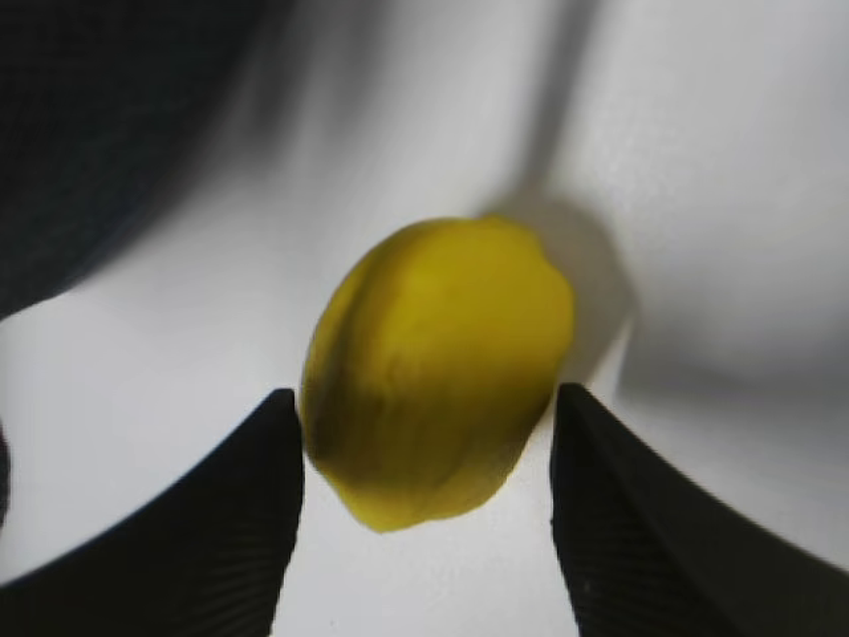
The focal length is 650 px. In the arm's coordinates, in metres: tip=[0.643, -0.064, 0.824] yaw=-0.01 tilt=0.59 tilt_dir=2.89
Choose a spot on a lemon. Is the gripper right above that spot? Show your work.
Lemon: pixel (439, 366)
Going straight down, the gripper lands at: (513, 359)
Error right in the picture ≈ 0.008 m, ignoring height (the point only appears left of the landing spot because of the viewpoint)
Error up in the picture ≈ 0.017 m
Picture right, in the arm's axes = (cos(yaw), sin(yaw)) = (cos(-0.01), sin(-0.01)) = (1.000, -0.010)
Picture up, in the arm's axes = (-sin(yaw), cos(yaw)) = (0.010, 1.000)
Move = error right * picture right + error up * picture up = 0.008 * (1.000, -0.010) + 0.017 * (0.010, 1.000) = (0.008, 0.017) m
Goal = tip + move = (0.643, -0.064) + (0.008, 0.017) = (0.651, -0.047) m
Distance to move = sqrt(0.008^2 + 0.017^2) = 0.019 m
Lined up (within 0.02 m)? 0.019 < 0.02, so yes
